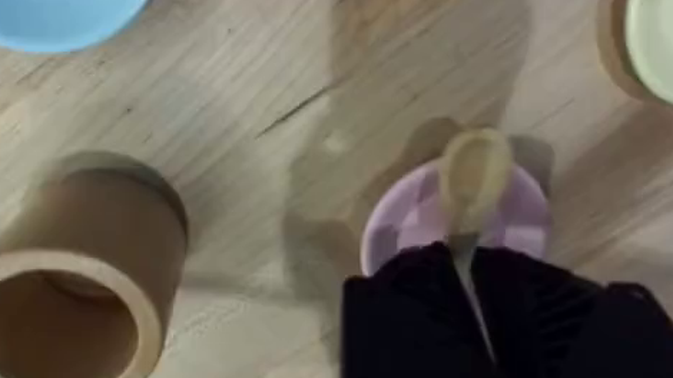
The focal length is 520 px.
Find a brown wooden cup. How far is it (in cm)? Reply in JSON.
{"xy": [60, 304], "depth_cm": 18.8}
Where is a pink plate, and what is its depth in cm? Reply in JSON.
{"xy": [407, 224], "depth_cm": 20.9}
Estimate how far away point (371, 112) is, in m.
0.194
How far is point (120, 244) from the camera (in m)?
0.152
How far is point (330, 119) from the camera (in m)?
0.192
